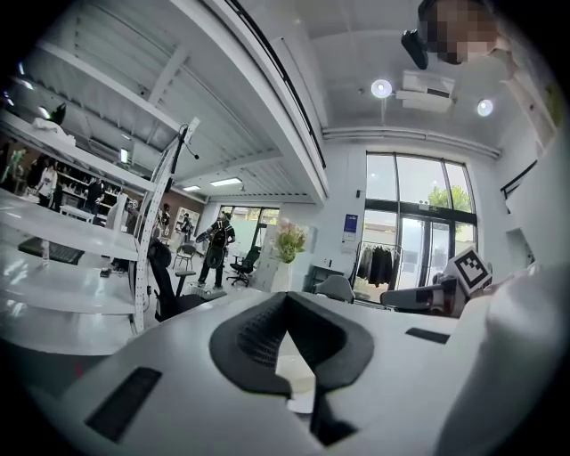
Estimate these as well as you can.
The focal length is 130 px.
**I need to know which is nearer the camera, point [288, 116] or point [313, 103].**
point [288, 116]

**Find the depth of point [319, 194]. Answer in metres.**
3.04

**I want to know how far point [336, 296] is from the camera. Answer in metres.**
1.47

